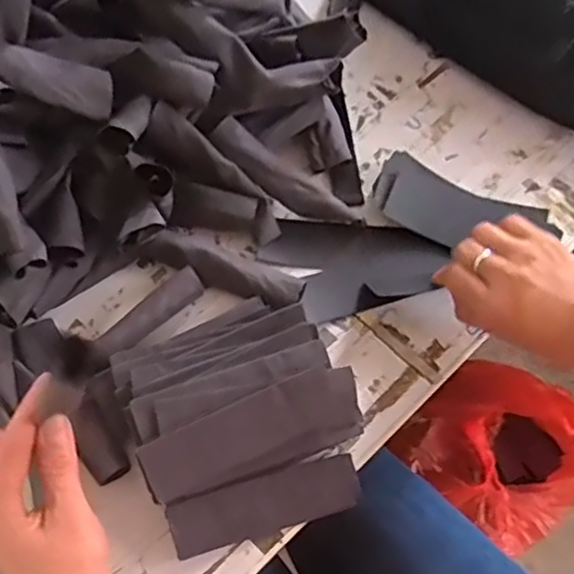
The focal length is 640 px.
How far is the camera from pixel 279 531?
1.582 ft

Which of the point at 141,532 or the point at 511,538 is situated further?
the point at 511,538

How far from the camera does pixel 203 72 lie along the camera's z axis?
518mm

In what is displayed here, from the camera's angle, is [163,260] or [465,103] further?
[465,103]

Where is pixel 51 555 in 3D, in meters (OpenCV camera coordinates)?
(-0.124, 0.140, 0.310)

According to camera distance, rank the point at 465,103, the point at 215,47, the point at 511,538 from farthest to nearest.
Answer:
1. the point at 511,538
2. the point at 465,103
3. the point at 215,47

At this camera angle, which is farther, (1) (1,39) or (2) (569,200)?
(2) (569,200)

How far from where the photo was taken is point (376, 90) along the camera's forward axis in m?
0.658

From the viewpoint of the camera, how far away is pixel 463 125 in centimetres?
65.0

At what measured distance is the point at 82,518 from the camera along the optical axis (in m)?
0.329

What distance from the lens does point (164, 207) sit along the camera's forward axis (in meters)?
0.554

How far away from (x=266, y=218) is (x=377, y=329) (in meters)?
0.134

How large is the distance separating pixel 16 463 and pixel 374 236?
36.9cm

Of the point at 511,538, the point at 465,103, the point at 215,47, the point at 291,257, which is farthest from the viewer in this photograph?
the point at 511,538

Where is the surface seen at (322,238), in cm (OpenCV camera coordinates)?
(2.9, -3.9, 59.5)

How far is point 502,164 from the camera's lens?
63.7cm

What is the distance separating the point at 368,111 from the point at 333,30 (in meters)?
0.089

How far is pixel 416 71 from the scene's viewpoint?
0.666 m

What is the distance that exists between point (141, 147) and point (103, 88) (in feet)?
0.203

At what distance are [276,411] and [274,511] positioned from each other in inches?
3.38

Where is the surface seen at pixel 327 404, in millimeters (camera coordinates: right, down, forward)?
(29, 88, 477)

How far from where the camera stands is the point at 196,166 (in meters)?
0.554

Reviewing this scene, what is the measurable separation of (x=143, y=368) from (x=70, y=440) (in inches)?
5.10
